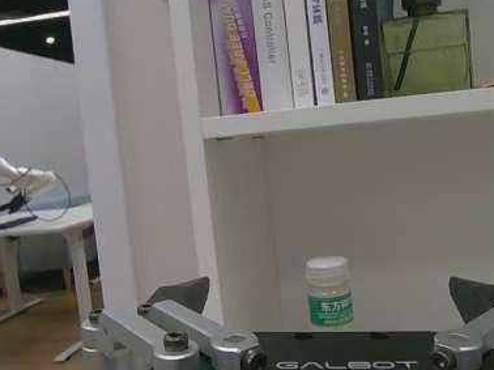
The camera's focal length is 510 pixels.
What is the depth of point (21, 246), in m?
4.244
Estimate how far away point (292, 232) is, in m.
0.693
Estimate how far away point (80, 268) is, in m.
2.902
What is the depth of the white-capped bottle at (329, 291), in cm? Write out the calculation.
True size ~ 4.1 cm
Edges: (307, 293), (351, 290)
Size in the image = sqrt((351 - 307)**2 + (293 - 290)**2) = 44 px
Distance from the camera = focal length * true size / size in the image = 510 * 4.1 / 44 = 47.5 cm
